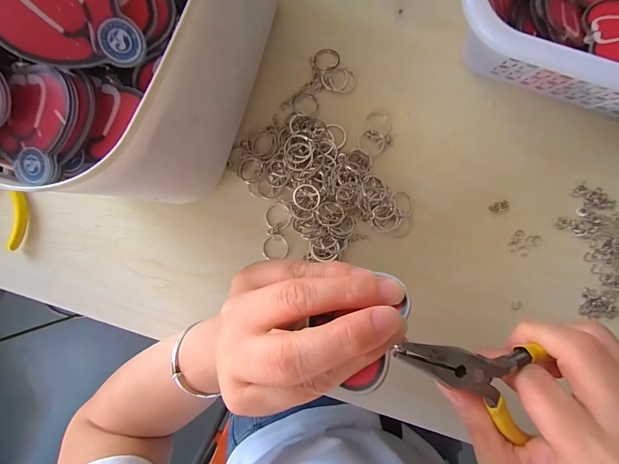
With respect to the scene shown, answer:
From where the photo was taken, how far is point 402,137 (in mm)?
276

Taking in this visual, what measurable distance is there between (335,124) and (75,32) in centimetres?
19.4

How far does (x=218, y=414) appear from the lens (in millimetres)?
621

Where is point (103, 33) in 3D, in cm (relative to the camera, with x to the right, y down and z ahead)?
(-8.8, -8.5, 12.9)

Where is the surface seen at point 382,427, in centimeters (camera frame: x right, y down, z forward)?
(9.3, 24.7, 38.4)

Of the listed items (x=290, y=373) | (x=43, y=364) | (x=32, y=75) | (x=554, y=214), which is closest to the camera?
(x=290, y=373)

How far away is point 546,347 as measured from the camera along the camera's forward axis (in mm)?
148

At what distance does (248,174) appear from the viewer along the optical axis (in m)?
0.28

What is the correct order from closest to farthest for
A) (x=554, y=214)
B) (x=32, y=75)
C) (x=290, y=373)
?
(x=290, y=373)
(x=32, y=75)
(x=554, y=214)

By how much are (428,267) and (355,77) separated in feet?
0.60

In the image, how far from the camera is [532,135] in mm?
261

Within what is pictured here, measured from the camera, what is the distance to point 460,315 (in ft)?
0.86

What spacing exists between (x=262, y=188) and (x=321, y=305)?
176mm

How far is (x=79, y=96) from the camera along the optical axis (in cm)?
13.6

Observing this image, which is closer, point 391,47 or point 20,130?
point 20,130

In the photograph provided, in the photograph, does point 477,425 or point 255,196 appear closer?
point 477,425

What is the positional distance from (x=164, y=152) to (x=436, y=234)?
221mm

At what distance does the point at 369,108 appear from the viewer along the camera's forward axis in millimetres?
277

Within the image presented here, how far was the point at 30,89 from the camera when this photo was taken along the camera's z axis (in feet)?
0.43

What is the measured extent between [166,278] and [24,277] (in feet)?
0.47

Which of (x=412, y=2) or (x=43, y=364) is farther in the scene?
(x=43, y=364)

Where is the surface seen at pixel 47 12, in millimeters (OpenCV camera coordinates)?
(-106, -88, 122)

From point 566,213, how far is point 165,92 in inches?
12.50
